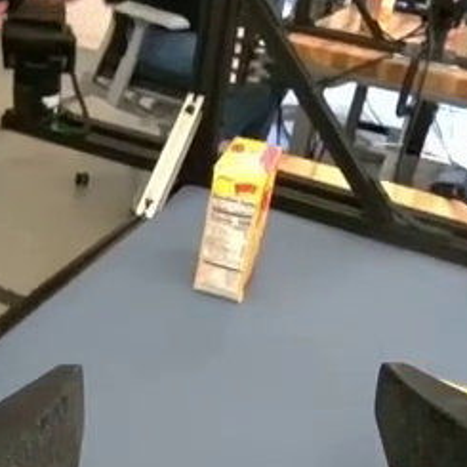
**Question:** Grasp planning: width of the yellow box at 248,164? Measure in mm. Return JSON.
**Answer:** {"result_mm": 49}

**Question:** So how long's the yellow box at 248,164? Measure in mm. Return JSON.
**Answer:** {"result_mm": 133}

